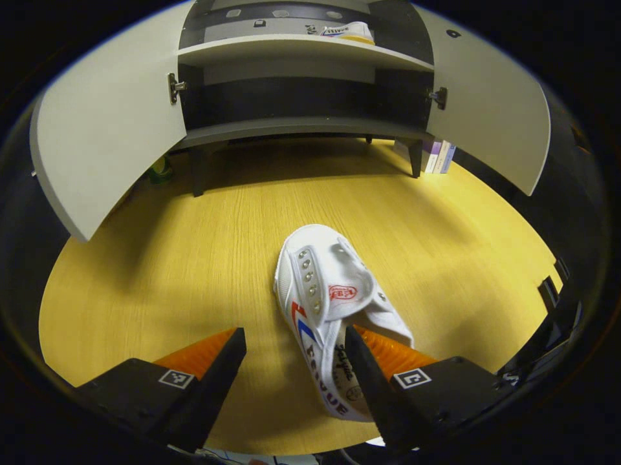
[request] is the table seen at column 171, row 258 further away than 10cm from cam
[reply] yes
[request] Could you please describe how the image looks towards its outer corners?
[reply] The corners fade to black around a rounded, fisheye-style view.
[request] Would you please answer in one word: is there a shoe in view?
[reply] Yes
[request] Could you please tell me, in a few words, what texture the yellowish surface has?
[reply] A fine wood grain
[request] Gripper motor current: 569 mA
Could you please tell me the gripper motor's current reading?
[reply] The gripper motor current reads 569 mA.
